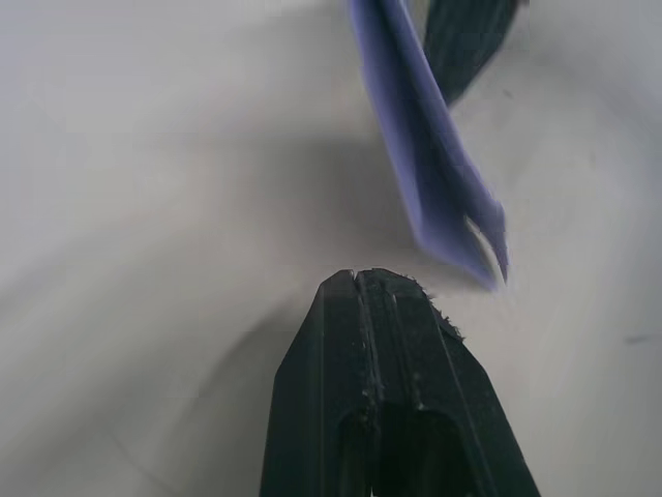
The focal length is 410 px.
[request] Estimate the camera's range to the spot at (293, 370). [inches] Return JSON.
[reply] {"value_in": 2.5}
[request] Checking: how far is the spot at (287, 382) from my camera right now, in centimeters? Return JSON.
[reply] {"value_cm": 6.2}
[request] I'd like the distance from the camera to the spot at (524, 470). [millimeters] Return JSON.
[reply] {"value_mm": 51}
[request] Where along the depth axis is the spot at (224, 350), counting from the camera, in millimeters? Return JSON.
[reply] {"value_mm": 103}
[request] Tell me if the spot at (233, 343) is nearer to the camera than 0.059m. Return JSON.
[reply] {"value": false}
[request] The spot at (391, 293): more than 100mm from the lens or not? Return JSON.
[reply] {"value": false}
